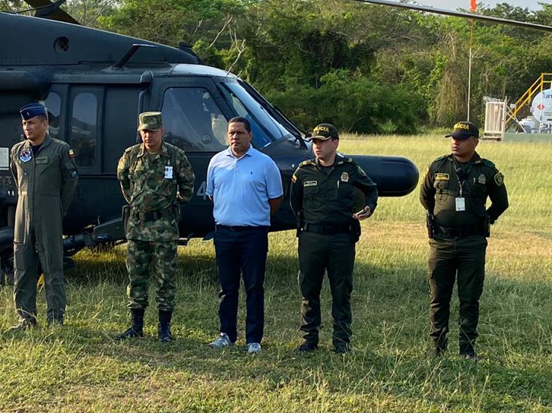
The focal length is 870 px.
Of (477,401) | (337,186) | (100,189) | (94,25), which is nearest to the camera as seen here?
(477,401)

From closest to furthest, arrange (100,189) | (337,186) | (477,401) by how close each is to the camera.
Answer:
(477,401)
(337,186)
(100,189)

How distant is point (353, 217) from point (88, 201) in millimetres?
2909

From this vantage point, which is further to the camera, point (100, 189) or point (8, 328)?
point (100, 189)

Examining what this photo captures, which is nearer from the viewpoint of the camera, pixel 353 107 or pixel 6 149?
pixel 6 149

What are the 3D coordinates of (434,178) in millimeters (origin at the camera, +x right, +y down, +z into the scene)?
(1090, -191, 6130)

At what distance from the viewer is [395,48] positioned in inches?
2179

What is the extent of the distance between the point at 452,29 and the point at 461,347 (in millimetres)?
60807

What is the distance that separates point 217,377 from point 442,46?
1944 inches

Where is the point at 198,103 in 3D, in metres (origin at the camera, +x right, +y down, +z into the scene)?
(-0.70, -0.94, 7.91)

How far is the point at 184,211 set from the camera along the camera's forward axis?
7.79 m

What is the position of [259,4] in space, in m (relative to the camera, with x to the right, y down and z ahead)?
(-0.92, -11.05, 47.86)

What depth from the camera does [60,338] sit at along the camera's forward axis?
6.07m

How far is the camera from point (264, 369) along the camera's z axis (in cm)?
564

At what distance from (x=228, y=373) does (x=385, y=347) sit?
52.2 inches

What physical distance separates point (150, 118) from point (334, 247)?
63.9 inches

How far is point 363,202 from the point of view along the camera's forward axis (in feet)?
20.1

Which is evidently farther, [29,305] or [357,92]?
[357,92]

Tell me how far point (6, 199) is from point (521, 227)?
7642 mm

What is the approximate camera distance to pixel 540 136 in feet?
113

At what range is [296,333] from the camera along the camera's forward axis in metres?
6.69

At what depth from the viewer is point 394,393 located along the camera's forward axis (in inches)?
205

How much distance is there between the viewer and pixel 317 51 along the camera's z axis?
4240cm
